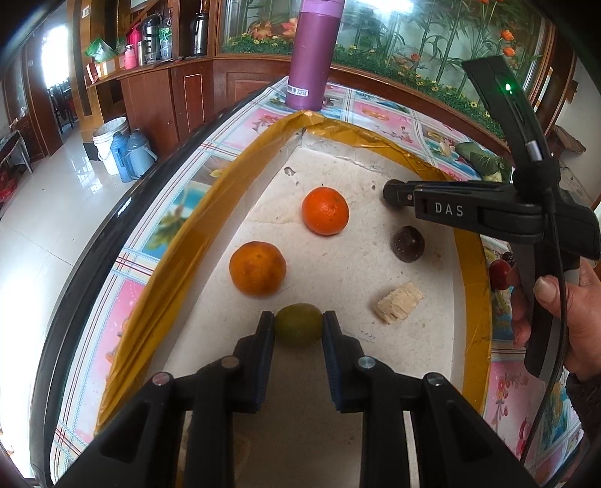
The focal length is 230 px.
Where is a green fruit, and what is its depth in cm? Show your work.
Position in the image: (299, 326)
Endpoints: (298, 303), (298, 346)
Apparent span = 346 - 303 = 43 px
True span ~ 2.2 cm
Distance from the camera = focal length * true span / apparent span = 230 * 2.2 / 43 = 11.8 cm
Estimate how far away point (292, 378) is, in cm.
11.4
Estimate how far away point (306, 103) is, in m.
0.31
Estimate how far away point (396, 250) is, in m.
0.17
